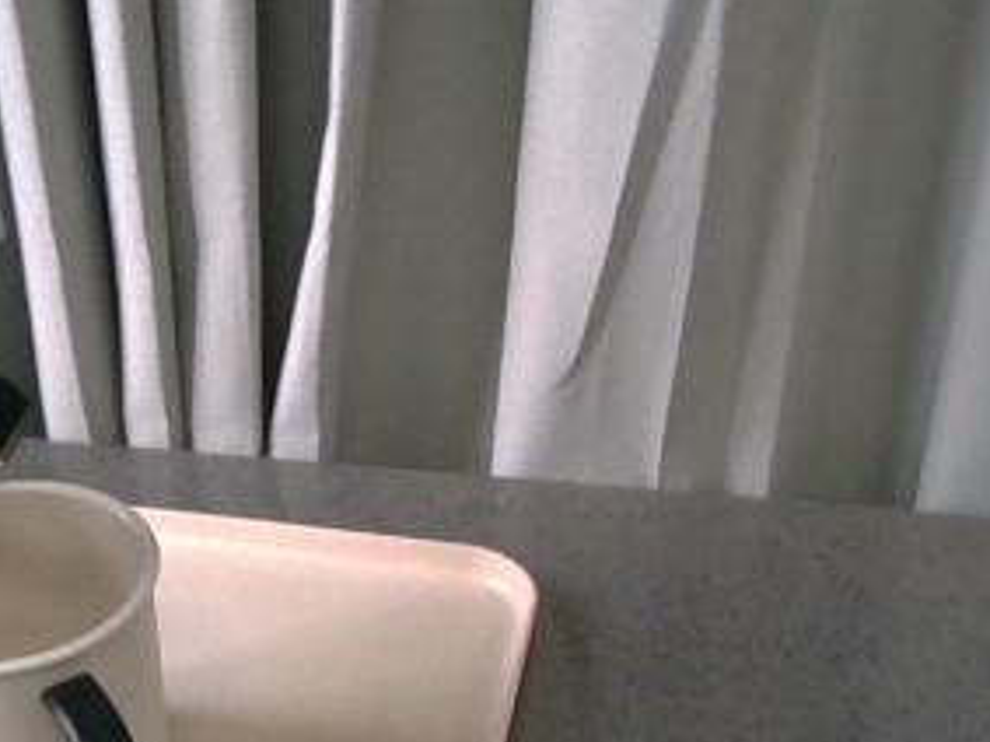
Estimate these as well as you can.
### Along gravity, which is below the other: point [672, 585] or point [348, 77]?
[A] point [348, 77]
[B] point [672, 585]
[B] point [672, 585]

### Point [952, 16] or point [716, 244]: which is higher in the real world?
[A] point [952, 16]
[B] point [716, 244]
[A] point [952, 16]

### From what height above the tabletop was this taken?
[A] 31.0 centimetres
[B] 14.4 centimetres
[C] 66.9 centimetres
[A] 31.0 centimetres

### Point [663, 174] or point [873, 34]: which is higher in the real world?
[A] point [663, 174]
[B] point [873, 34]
[B] point [873, 34]

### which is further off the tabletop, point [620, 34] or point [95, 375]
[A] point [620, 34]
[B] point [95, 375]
[A] point [620, 34]

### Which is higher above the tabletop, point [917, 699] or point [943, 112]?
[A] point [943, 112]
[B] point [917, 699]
[A] point [943, 112]

